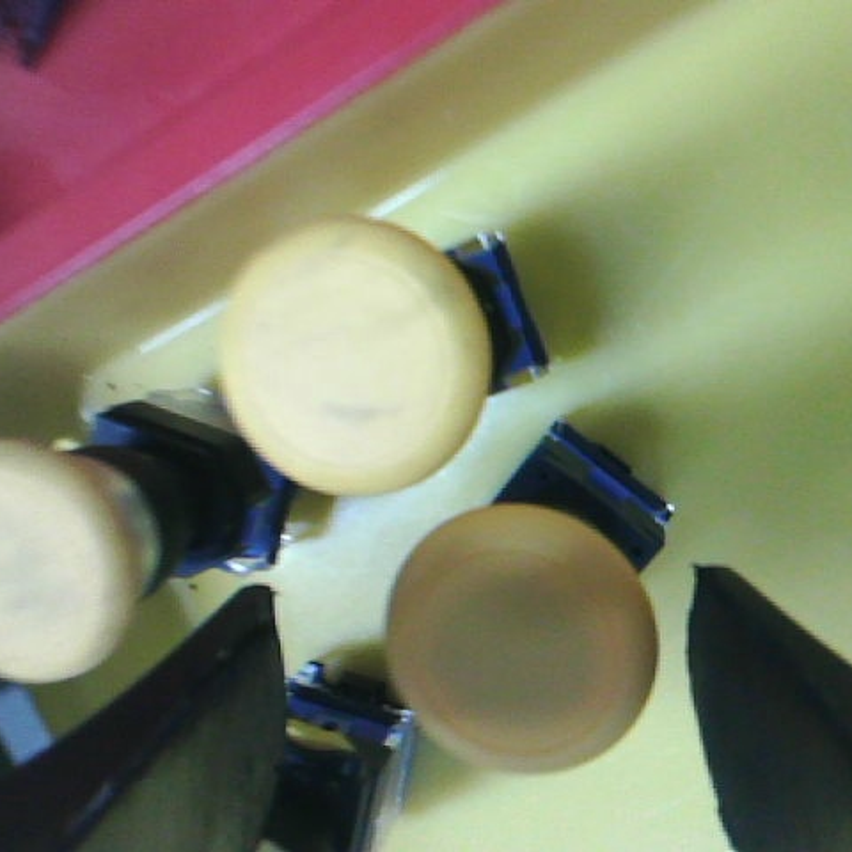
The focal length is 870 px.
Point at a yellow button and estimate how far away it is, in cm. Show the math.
Location: (520, 616)
Opposite edges: (390, 630), (657, 645)
Apparent span = sqrt((657 - 390)^2 + (645 - 630)^2) = 267 px
Physical span: about 3.9 cm
Depth = focal length * physical span / apparent span = 870 * 3.9 / 267 = 12.7 cm
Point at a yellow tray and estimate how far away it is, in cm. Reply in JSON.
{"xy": [773, 212], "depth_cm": 18.0}
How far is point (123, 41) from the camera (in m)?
0.20
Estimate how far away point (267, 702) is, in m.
0.10
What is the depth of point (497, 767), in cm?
12.6
